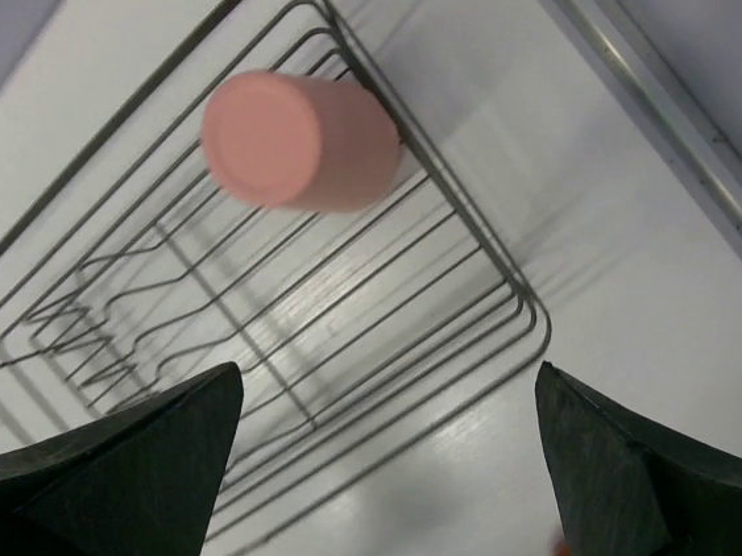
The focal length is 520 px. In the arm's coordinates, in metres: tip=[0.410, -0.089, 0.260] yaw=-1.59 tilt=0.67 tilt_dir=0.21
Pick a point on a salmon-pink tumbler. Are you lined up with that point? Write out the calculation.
Salmon-pink tumbler: pixel (307, 144)
Going straight down, the gripper lands at: (462, 264)
Error right in the picture ≈ -0.058 m
Error up in the picture ≈ 0.074 m
Picture right, in the arm's axes = (cos(yaw), sin(yaw)) = (cos(-1.59), sin(-1.59)) = (-0.019, -1.000)
Picture up, in the arm's axes = (-sin(yaw), cos(yaw)) = (1.000, -0.019)
Move = error right * picture right + error up * picture up = -0.058 * (-0.019, -1.000) + 0.074 * (1.000, -0.019) = (0.075, 0.057) m
Goal = tip + move = (0.410, -0.089) + (0.075, 0.057) = (0.485, -0.032) m
Distance to move = sqrt(0.075^2 + 0.057^2) = 0.094 m
Lined up (within 0.02 m)? 0.094 >= 0.02, so no
